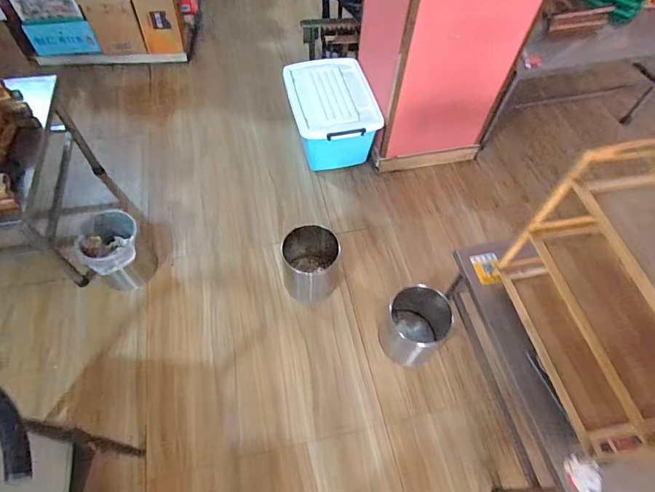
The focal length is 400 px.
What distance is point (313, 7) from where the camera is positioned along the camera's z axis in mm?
2395

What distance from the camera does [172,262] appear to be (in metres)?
1.60

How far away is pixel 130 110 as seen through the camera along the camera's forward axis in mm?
1942

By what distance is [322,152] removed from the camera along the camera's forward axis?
67.60 inches

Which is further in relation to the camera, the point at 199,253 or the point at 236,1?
the point at 236,1

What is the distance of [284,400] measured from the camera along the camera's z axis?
4.476ft

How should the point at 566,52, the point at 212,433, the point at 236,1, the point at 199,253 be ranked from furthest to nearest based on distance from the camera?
1. the point at 236,1
2. the point at 566,52
3. the point at 199,253
4. the point at 212,433

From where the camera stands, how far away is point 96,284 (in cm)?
150.6

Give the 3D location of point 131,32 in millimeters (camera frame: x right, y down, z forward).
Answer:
(-941, -1024, 1930)

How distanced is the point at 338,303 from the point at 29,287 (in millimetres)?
1167

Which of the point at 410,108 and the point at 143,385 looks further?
the point at 410,108

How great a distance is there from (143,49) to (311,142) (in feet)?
3.42

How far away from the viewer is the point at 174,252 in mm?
1619

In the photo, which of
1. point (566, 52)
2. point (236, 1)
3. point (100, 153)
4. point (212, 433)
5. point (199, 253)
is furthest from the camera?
point (236, 1)

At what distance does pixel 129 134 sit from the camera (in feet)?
6.14

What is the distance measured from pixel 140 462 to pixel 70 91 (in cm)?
169.5

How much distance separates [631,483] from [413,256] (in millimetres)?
953

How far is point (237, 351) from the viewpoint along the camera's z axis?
1.43m

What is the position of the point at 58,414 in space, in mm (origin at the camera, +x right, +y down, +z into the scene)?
(-852, 534, 1275)

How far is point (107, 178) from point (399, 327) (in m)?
1.36

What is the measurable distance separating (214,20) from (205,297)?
1.62 metres

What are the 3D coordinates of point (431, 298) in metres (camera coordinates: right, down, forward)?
(0.355, 0.177, 1.370)

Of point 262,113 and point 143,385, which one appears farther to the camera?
point 262,113
